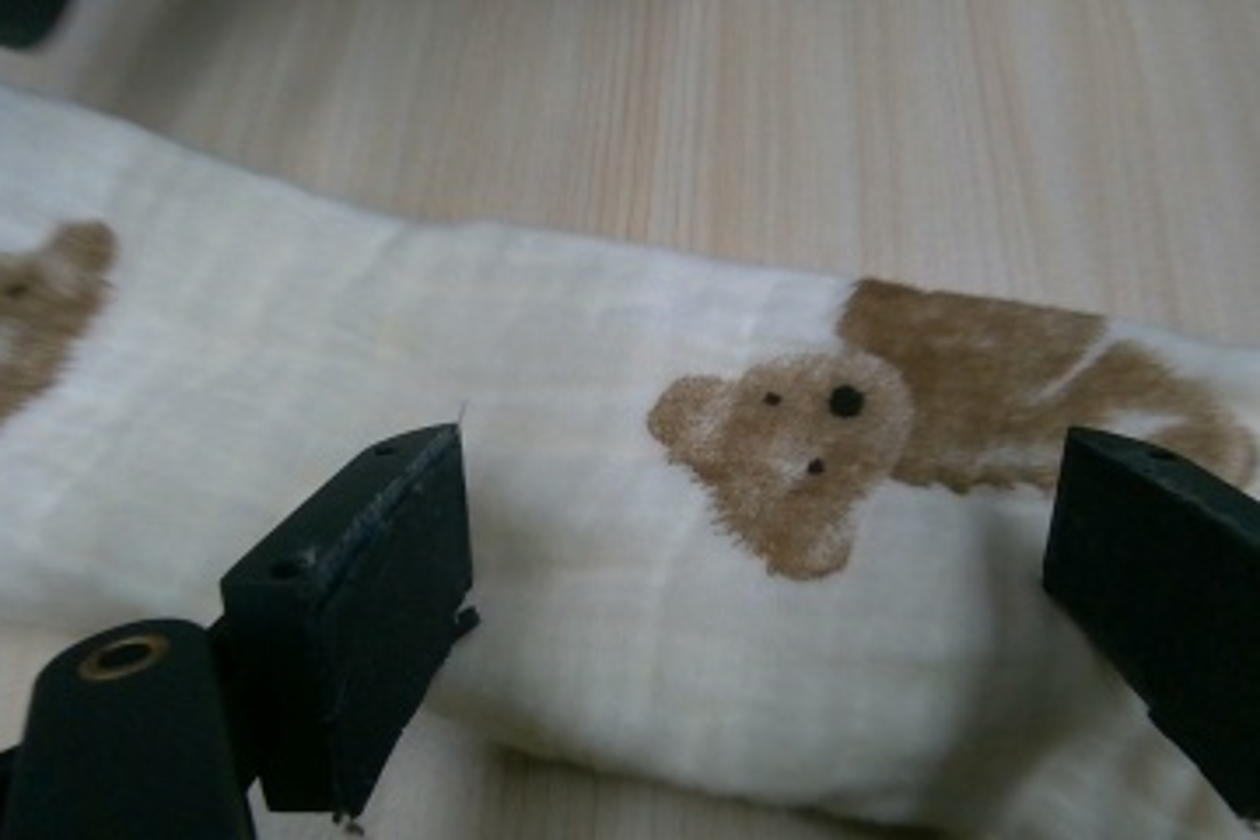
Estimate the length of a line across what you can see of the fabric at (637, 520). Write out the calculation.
Physical span ~ 8.1 cm
Edges: (590, 764), (689, 256)
Span in the image = sqrt((689 - 590)**2 + (764 - 256)**2) = 518 px
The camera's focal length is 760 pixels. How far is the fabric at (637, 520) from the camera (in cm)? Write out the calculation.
Depth = focal length * physical span / span in the image = 760 * 8.1 / 518 = 11.9 cm
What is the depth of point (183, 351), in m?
0.122
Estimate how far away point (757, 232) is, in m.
0.139
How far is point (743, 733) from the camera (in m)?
0.104
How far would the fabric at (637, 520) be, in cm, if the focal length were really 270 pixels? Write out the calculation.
Depth = focal length * physical span / span in the image = 270 * 8.1 / 518 = 4.2 cm
